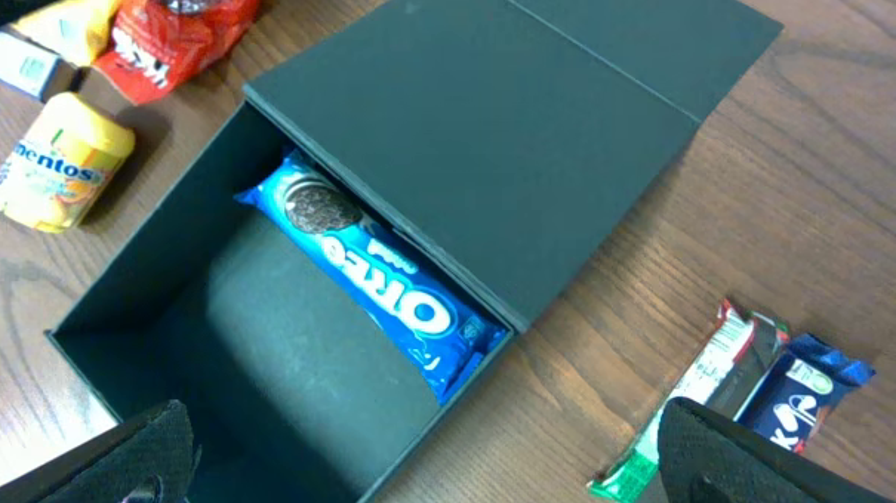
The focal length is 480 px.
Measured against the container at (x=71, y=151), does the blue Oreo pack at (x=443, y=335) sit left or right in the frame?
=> right
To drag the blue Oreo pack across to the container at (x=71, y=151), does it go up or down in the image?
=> up
